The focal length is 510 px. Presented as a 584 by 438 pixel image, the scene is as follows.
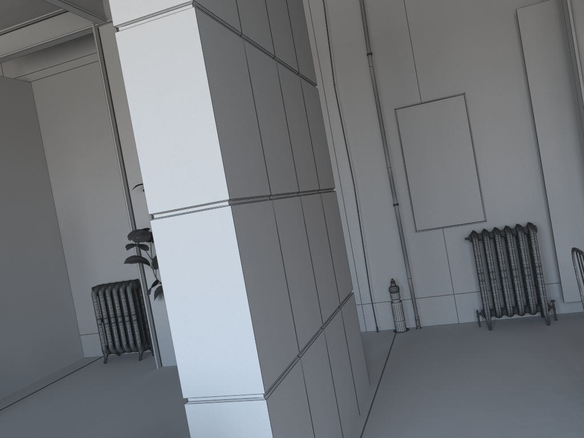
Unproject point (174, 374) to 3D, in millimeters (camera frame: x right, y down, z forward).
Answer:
(-1238, 1641, 5341)

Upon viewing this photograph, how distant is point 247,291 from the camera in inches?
82.7

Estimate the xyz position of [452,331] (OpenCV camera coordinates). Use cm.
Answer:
(162, 114, 511)

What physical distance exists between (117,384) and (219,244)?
394cm

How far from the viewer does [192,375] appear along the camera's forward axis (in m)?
2.20

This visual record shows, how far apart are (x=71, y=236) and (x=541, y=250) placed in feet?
18.7

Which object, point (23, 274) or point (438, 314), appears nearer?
point (438, 314)

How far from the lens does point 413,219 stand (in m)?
5.41

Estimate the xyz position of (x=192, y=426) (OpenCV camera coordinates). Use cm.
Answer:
(-44, 91, 222)

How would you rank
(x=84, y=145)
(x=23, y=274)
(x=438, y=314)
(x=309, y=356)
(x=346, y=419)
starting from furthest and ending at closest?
1. (x=84, y=145)
2. (x=23, y=274)
3. (x=438, y=314)
4. (x=346, y=419)
5. (x=309, y=356)

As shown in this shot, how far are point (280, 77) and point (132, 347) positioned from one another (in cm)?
440

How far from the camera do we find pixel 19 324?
595cm

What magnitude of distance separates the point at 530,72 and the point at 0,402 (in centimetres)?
639

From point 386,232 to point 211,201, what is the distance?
367cm

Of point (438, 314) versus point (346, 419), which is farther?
point (438, 314)

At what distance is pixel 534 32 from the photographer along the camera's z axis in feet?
15.6

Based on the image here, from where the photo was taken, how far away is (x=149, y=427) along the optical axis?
404cm

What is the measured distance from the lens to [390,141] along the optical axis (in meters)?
5.41

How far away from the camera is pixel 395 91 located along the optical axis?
17.6 feet

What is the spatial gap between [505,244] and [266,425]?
385 centimetres

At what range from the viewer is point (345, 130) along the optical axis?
554cm

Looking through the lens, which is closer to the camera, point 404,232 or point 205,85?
point 205,85

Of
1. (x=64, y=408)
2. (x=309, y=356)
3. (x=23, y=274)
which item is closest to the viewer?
(x=309, y=356)
